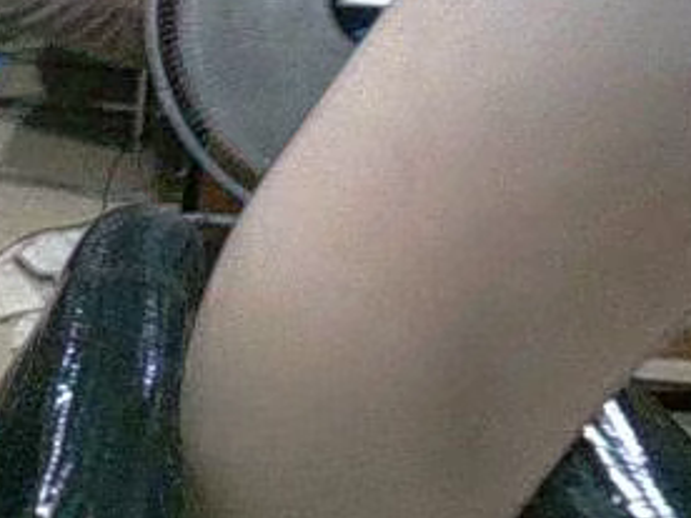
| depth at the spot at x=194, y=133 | 966 millimeters |
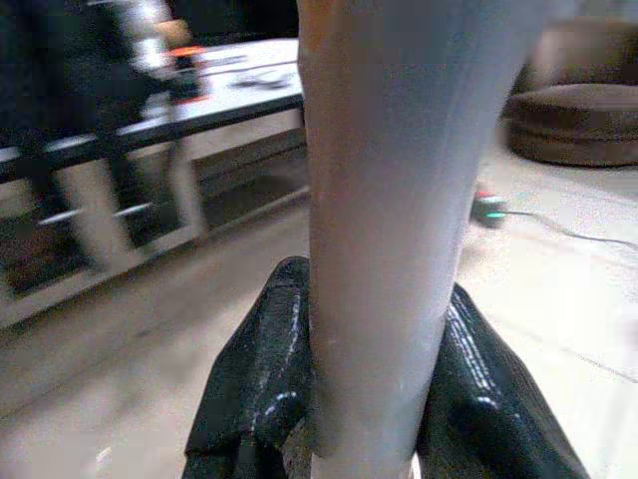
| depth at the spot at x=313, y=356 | 64 millimeters |
